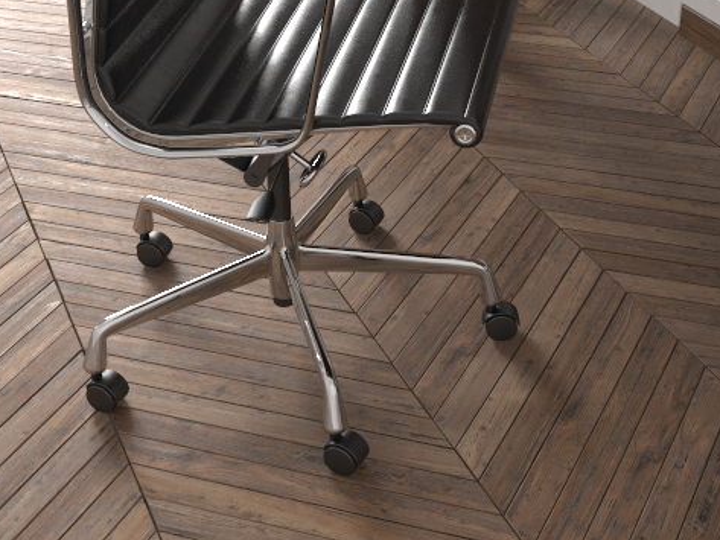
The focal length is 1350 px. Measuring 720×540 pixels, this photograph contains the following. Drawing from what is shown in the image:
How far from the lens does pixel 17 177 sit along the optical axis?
2647mm

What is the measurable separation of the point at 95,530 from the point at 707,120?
1.58 metres

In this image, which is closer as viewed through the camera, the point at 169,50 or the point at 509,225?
the point at 169,50

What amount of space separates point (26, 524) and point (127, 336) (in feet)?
1.41

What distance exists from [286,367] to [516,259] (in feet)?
1.62

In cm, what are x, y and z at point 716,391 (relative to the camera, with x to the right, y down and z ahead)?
(54, 18, 208)

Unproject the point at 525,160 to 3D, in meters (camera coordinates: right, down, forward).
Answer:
(0.33, -0.22, 2.67)

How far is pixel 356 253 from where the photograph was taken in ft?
6.97

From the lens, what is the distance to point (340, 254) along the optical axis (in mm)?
2127

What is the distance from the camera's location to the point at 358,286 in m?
2.32

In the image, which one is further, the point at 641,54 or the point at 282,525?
the point at 641,54

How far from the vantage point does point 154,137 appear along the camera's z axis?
1754mm

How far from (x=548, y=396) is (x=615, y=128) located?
2.90 feet

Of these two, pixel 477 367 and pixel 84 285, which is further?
pixel 84 285

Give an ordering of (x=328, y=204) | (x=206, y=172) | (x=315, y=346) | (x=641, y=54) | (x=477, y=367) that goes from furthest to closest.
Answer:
(x=641, y=54) > (x=206, y=172) > (x=328, y=204) > (x=477, y=367) > (x=315, y=346)

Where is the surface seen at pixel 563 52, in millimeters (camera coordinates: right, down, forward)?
(467, -500, 3081)

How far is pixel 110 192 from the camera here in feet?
8.50

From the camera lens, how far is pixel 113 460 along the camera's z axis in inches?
77.3

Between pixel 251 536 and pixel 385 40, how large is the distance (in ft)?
2.31

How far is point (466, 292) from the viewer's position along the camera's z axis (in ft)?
7.54

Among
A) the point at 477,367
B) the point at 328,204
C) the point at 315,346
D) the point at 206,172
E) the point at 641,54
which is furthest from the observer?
the point at 641,54

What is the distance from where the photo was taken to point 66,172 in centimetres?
266

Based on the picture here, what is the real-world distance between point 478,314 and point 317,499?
50 centimetres
